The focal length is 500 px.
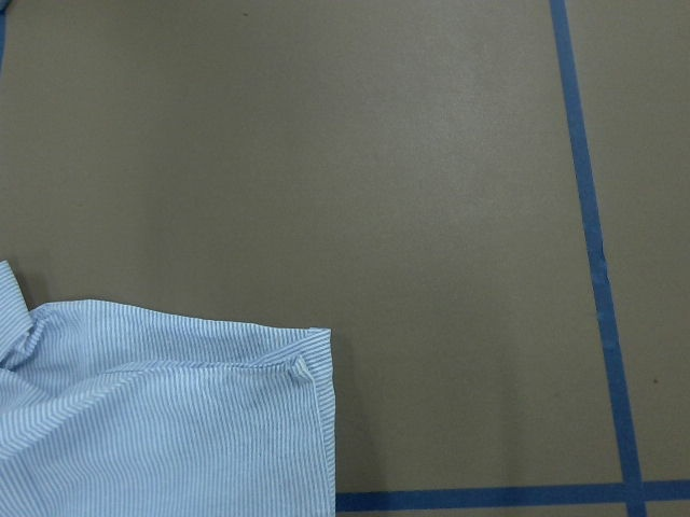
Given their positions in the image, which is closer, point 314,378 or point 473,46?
point 314,378

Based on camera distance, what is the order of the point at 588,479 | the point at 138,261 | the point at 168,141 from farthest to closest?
the point at 168,141
the point at 138,261
the point at 588,479

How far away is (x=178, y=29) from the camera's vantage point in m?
0.356

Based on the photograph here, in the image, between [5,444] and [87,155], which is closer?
[5,444]

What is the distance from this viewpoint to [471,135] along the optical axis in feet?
1.051

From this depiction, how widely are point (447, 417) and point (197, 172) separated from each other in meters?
0.219

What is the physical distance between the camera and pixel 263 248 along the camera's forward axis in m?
0.313

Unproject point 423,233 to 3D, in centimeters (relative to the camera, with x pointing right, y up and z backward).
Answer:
(4.7, 1.5, -30.8)

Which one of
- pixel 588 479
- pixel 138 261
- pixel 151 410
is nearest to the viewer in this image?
pixel 588 479

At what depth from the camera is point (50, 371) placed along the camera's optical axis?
0.304 meters

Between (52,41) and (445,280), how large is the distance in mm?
329

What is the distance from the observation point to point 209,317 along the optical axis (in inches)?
12.03

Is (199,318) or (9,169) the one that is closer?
(199,318)

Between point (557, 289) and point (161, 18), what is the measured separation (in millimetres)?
328

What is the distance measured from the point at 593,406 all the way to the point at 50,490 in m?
0.311

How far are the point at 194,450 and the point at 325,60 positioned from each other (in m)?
0.262

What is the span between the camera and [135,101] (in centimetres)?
34.5

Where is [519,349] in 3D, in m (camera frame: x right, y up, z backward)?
(0.100, -0.054, -0.288)

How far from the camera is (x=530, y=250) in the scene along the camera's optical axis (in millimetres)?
300

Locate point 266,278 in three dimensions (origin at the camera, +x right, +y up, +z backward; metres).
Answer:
(-0.049, -0.013, -0.309)

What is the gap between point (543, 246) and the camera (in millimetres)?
300

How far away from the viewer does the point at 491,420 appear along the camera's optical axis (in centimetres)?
28.0

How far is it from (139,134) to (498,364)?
27.5 cm
